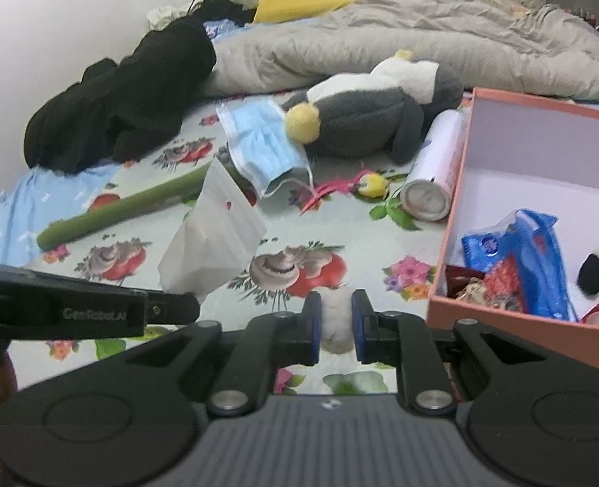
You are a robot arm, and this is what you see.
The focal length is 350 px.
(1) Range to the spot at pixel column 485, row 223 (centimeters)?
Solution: 36.2 centimeters
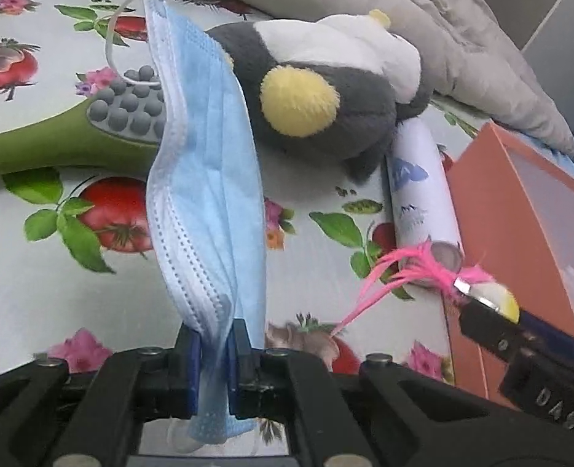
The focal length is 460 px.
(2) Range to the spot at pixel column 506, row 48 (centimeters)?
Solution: 101.9 centimeters
